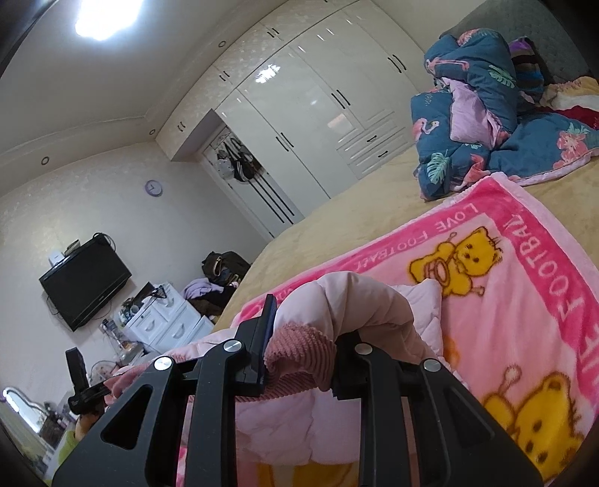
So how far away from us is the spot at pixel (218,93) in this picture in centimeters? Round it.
around 223 centimetres
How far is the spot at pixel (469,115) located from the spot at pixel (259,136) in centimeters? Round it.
around 232 centimetres
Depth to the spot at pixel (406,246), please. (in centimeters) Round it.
around 56 centimetres
